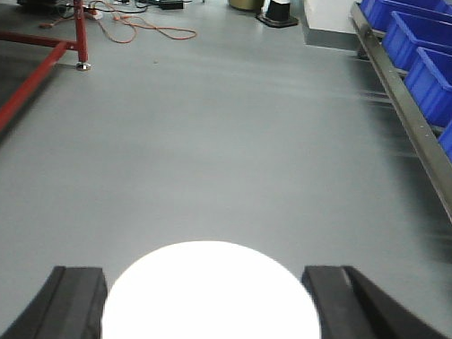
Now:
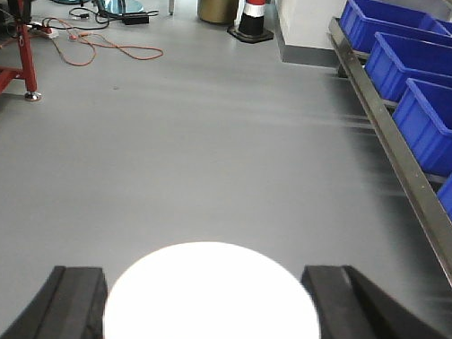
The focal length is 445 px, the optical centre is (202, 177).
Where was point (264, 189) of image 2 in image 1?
[287, 150]
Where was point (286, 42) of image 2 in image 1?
[310, 26]
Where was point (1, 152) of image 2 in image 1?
[56, 113]
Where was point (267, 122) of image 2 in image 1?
[291, 95]
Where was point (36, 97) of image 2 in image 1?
[86, 67]
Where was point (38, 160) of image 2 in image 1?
[88, 120]
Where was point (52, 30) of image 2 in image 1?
[97, 12]
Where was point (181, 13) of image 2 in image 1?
[213, 1]
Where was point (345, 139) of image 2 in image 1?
[363, 111]
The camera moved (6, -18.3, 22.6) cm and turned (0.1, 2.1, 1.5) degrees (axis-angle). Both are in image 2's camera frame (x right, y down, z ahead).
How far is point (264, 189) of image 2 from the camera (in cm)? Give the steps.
In image 1: (287, 150)
Lens distortion: small
Without the rotation = (287, 150) rotated by (-0.1, -2.1, -1.5) degrees = (269, 149)
Parallax in y = 149 − 189 = -40 px
Pixels from centre = 149 − 177 = -28 px
Depth = (focal length × move down − pixels from centre × move ahead) ÷ parallax = (445 × (-18.3) − (-28) × 22.6) ÷ (-40) = (-8143.5 − (-632.8)) ÷ (-40) = -7510.7 ÷ (-40) = 187.8 cm
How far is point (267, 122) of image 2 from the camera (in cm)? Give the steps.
In image 1: (291, 95)
Lens distortion: small
Without the rotation = (291, 95) rotated by (-0.1, -2.1, -1.5) degrees = (272, 94)
Parallax in y = 94 − 122 = -28 px
Pixels from centre = 94 − 177 = -83 px
Depth = (focal length × move down − pixels from centre × move ahead) ÷ parallax = (445 × (-18.3) − (-83) × 22.6) ÷ (-28) = (-8143.5 − (-1875.8)) ÷ (-28) = -6267.7 ÷ (-28) = 223.8 cm
